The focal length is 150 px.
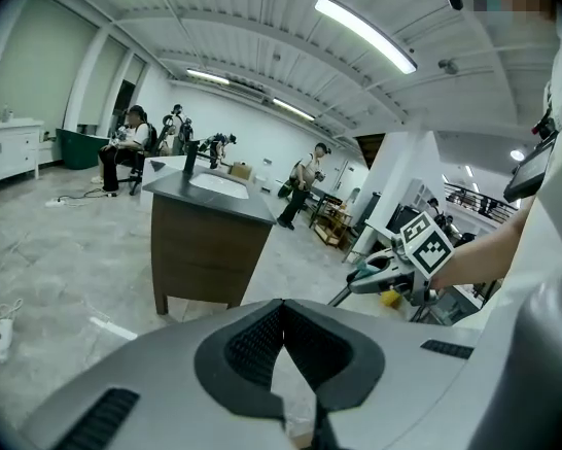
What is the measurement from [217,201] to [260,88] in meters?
4.427

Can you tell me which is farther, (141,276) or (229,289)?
(141,276)

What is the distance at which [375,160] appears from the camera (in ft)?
9.109

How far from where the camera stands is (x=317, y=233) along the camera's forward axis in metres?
3.129

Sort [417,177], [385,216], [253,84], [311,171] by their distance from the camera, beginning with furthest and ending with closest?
1. [253,84]
2. [417,177]
3. [311,171]
4. [385,216]

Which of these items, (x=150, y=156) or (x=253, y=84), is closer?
(x=150, y=156)

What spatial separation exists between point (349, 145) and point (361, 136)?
1.021m

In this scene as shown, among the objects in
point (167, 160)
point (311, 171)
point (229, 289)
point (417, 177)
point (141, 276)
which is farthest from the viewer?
point (417, 177)

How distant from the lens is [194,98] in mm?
3401

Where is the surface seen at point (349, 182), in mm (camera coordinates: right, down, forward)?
(2477, -1531, 5271)

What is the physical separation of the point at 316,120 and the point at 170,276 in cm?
508.0

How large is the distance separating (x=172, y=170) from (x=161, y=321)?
1.424 metres

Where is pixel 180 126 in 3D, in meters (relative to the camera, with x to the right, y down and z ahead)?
(-1.921, -1.899, 2.380)

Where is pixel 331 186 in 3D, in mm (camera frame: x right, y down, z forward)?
(1786, -1339, 5230)

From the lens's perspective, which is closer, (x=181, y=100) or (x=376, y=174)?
(x=376, y=174)

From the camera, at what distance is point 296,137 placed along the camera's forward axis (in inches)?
176.75

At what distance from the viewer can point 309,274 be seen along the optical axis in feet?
5.522

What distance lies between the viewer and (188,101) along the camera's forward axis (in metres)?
3.397

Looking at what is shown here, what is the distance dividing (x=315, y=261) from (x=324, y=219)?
166.5cm

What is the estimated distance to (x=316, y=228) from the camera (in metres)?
3.161

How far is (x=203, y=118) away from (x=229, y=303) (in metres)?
4.986

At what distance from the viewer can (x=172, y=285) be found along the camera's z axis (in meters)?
0.606

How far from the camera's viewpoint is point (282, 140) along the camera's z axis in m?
4.454
